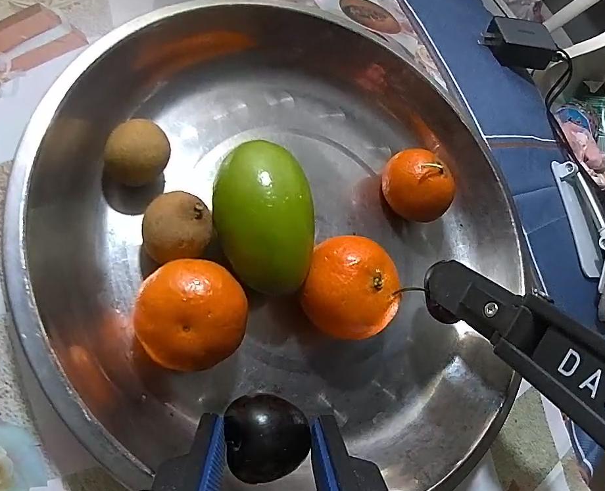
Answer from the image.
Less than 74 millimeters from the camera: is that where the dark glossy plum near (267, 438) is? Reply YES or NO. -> NO
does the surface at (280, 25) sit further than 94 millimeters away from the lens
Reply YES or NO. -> YES
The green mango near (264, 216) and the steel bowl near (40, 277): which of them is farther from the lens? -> green mango
